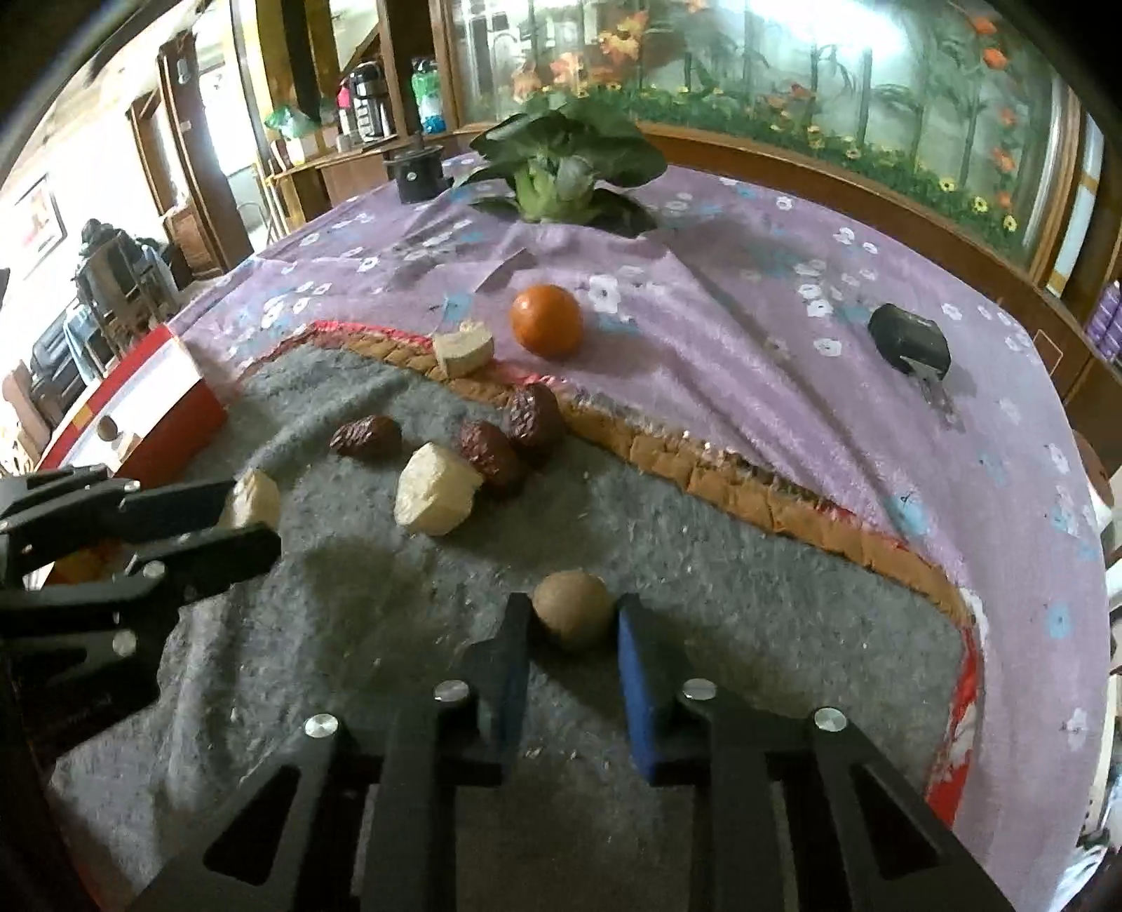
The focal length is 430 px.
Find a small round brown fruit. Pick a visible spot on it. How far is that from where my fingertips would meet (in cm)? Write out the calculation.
Where the fingertips would meet: pixel (569, 618), depth ≈ 12.9 cm
Small round brown fruit: pixel (574, 606), depth ≈ 10.9 cm
Ahead = object depth − fingertip depth = 10.9 − 12.9 = -2.0 cm
Right of the fingertips ≈ 0.1 cm
Down from the fingertips ≈ -0.9 cm
Total distance = √(ahead² + right² + down²) = √((-2.0)² + 0.1² + (-0.9)²) = 2.2 cm
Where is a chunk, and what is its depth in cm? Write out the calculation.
Location: (438, 485)
Edge pixels: (416, 532), (455, 454)
Size in the image = √((455 − 416)² + (532 − 454)²) = 87 px
Actual size ≈ 2.7 cm
Depth = focal length × actual size / size in the image = 430 × 2.7 / 87 = 13.3 cm
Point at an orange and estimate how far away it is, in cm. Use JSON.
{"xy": [547, 324], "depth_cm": 17.8}
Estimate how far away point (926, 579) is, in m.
0.11
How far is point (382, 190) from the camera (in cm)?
42.7
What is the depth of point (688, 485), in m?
0.14
